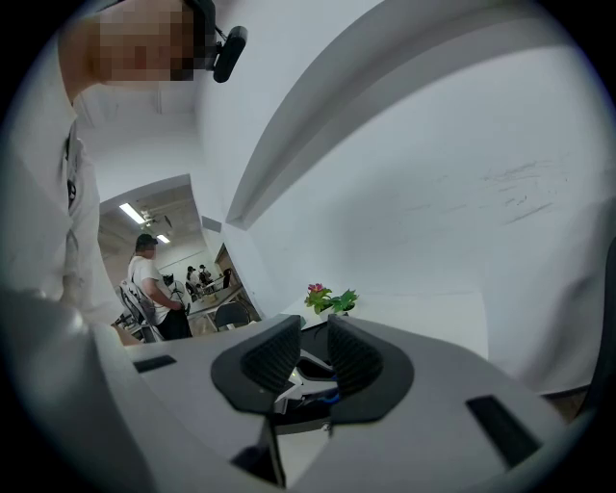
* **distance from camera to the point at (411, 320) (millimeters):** 339
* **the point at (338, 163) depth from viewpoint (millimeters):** 445
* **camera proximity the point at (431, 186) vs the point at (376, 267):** point at (431, 186)
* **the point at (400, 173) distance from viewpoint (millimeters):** 330
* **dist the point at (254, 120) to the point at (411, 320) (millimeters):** 838
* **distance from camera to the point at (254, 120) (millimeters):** 420
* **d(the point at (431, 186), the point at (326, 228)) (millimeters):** 397
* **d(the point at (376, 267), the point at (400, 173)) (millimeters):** 318
